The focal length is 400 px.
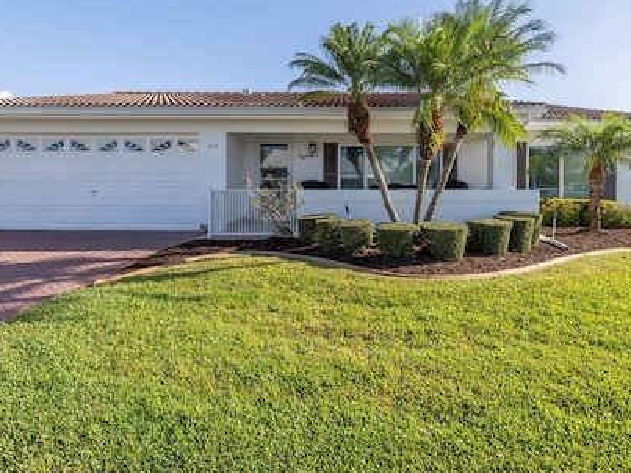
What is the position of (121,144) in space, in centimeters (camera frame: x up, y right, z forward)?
(296, -608, 1285)

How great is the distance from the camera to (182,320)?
530cm

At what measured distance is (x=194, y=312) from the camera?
219 inches

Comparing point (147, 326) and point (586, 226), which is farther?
point (586, 226)

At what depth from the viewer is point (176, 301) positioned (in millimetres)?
5978

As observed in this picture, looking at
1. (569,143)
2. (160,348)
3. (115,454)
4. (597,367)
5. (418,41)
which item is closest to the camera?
(115,454)

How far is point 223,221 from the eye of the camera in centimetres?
1089

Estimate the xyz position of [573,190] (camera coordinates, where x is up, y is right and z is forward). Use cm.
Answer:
(175, 969, 1414)

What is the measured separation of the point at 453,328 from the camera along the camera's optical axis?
4798mm

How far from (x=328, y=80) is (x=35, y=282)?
23.7ft

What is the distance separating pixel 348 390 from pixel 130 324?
2.96 meters

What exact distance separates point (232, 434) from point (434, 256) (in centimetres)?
552

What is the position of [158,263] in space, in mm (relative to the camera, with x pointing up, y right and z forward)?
(-507, -3118, 8366)

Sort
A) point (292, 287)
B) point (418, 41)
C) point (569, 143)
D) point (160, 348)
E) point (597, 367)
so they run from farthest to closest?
point (569, 143) > point (418, 41) > point (292, 287) > point (160, 348) > point (597, 367)

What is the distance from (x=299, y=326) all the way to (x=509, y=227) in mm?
5190

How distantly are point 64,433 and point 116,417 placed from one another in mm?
339

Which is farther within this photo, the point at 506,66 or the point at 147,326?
the point at 506,66

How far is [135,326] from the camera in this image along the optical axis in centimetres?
513

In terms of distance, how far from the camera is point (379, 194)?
10.3 meters

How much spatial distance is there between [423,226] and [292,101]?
30.5 ft

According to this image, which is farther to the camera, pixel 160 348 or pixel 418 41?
pixel 418 41

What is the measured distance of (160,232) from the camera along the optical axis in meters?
12.7

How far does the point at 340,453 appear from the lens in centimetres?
296
